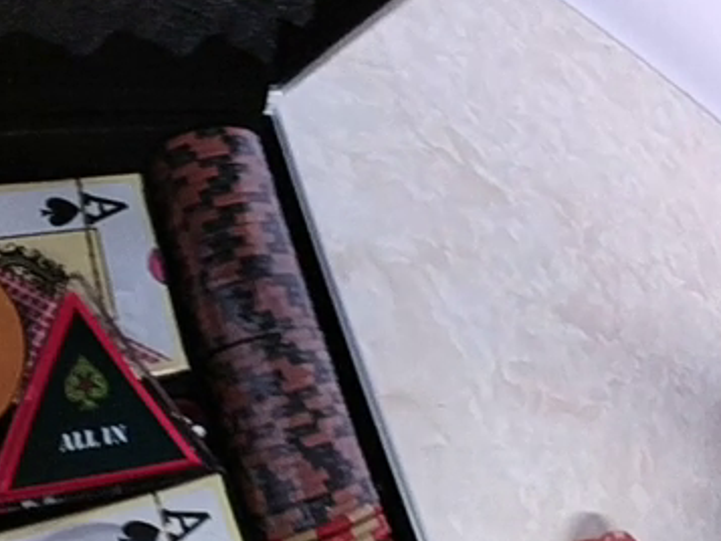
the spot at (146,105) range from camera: 21.7 cm
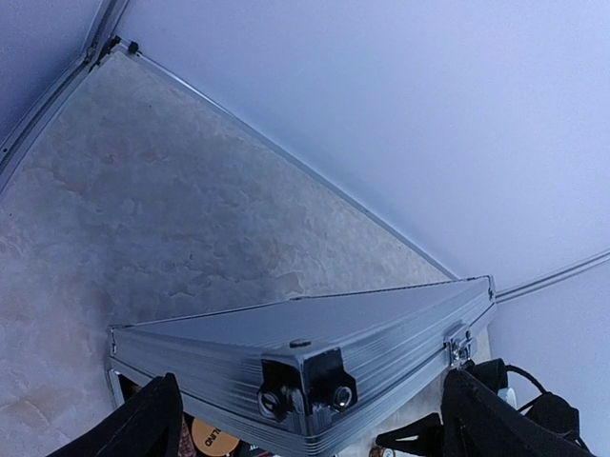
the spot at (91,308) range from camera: 24.0 cm
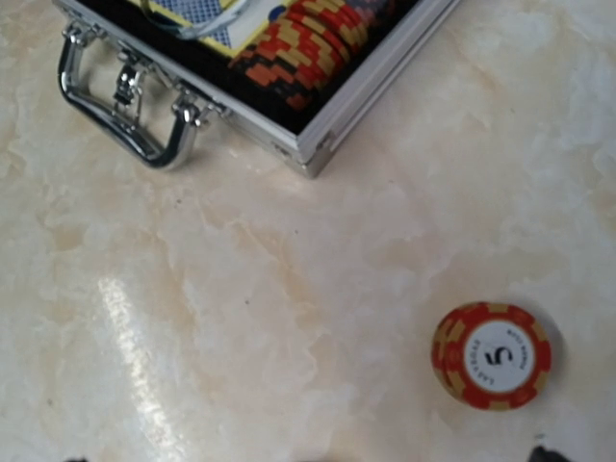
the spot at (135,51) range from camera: 22.2 cm
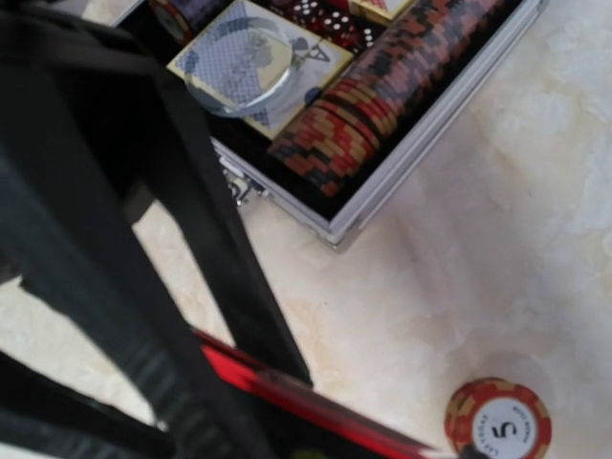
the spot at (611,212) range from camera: 21.8 cm
